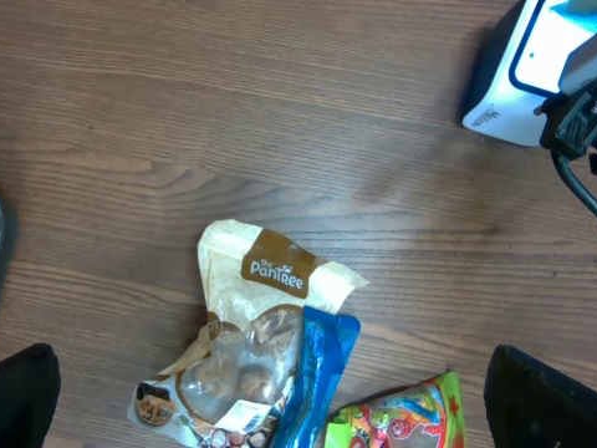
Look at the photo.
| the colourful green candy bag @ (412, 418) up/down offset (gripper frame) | 25 cm down |
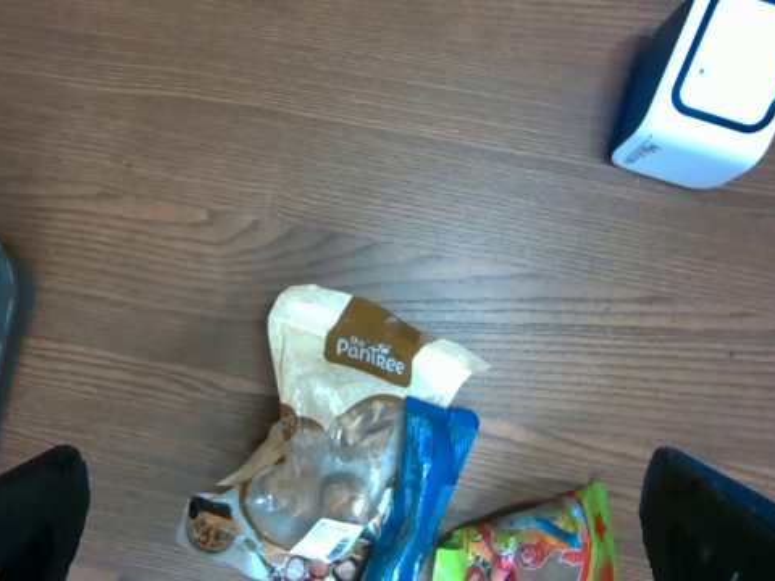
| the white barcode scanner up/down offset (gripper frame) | 6 cm up |
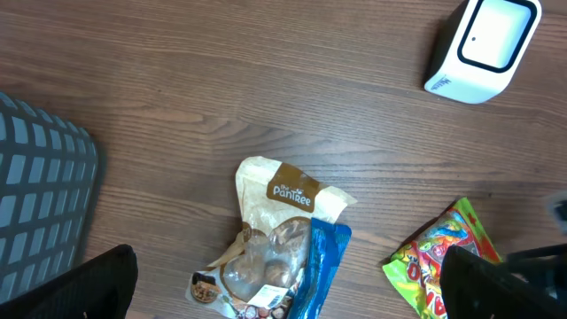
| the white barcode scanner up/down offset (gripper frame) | 6 cm up |
